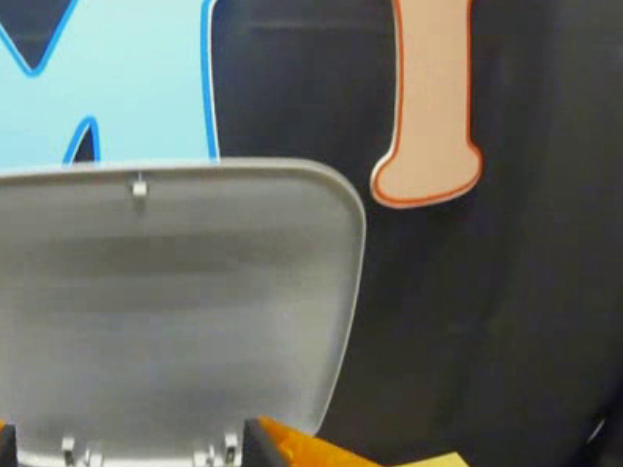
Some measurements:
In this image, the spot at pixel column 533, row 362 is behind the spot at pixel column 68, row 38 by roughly 28.2 cm.
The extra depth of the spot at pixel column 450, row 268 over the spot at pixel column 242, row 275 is 32.9 cm.
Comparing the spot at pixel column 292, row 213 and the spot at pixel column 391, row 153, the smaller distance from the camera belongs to the spot at pixel column 292, row 213.
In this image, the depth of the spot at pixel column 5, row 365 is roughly 19.6 cm.
